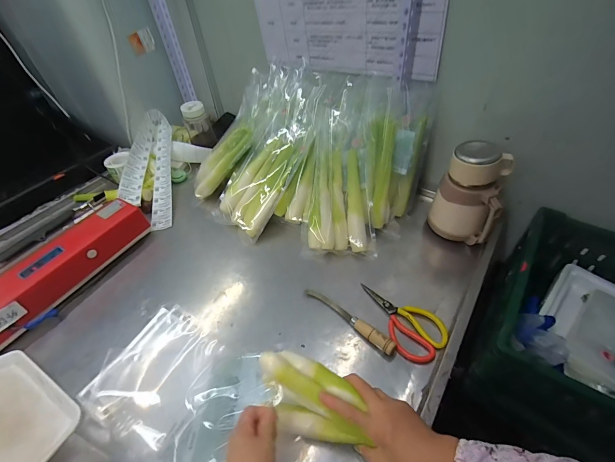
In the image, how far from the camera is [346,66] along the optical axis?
801mm

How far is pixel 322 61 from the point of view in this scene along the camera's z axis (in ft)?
2.723

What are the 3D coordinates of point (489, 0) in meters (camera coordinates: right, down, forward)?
(0.357, -0.453, 0.611)

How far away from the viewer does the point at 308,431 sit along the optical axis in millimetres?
453

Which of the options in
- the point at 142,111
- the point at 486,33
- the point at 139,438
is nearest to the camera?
the point at 139,438

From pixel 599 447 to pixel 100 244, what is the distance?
1019 mm

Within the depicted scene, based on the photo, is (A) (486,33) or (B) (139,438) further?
(A) (486,33)

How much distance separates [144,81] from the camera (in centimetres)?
102.1

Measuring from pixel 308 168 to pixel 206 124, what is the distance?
50.0cm

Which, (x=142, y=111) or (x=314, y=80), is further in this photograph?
(x=142, y=111)

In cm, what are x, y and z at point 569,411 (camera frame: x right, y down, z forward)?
(42.2, 29.2, 50.2)

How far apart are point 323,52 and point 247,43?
346 millimetres

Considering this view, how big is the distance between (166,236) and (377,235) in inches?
21.32

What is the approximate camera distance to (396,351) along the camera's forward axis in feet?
1.867

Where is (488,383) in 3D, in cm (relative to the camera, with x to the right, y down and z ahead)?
(34.2, 28.7, 58.7)

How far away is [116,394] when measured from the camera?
531mm

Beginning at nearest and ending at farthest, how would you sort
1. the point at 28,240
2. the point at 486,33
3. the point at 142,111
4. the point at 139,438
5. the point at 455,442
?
1. the point at 455,442
2. the point at 139,438
3. the point at 486,33
4. the point at 28,240
5. the point at 142,111

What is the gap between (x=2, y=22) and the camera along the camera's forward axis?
1099 millimetres

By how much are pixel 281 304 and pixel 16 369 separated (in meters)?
0.427

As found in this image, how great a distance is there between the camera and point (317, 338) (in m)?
0.596

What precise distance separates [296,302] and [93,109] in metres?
1.176

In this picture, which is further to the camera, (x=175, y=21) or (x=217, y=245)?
(x=175, y=21)

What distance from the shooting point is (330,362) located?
56.7cm
